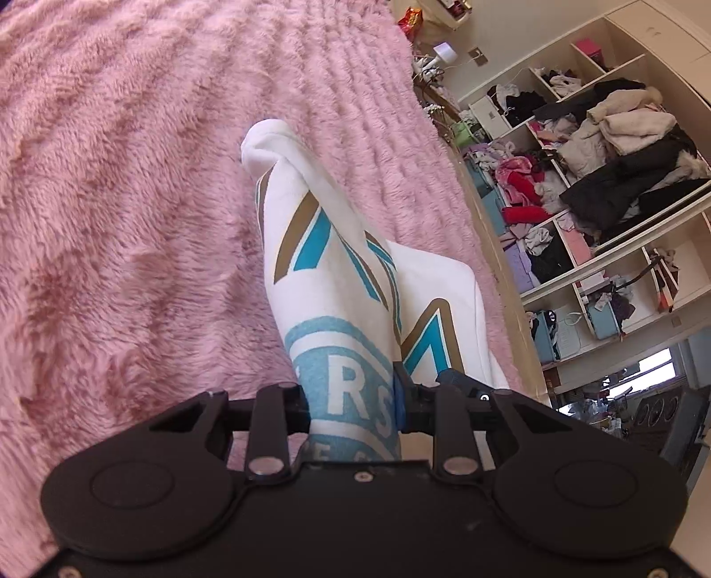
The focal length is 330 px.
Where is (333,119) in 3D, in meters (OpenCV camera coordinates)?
(-0.049, -0.249, 0.433)

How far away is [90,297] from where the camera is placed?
0.145 m

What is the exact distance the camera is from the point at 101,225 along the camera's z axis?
6.32 inches

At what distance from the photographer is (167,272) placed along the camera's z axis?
19.1 centimetres

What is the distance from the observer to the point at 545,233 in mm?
1766

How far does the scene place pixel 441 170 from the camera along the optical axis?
71.9 cm

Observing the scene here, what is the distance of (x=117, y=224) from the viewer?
6.68 inches

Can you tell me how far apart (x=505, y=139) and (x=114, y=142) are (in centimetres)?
239.9

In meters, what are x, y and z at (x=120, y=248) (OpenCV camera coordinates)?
(-0.159, -0.027, 0.168)

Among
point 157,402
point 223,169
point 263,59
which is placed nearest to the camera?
point 157,402

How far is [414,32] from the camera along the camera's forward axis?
1.315m

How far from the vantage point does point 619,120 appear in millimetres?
1323

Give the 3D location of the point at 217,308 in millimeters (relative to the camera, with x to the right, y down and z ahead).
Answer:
(-103, 12, 210)

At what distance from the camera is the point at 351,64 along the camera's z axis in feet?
2.112

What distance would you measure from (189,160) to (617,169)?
2.021m

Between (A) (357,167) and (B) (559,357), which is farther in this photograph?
(B) (559,357)

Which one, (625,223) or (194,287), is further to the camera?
(625,223)

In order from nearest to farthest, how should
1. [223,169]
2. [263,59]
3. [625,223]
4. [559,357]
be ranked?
1. [223,169]
2. [263,59]
3. [625,223]
4. [559,357]

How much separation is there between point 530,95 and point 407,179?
2290mm

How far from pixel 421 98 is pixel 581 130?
1.260 metres

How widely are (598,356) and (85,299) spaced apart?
9.293ft

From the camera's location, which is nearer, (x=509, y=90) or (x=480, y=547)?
(x=480, y=547)

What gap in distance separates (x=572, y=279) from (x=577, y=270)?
6.4cm
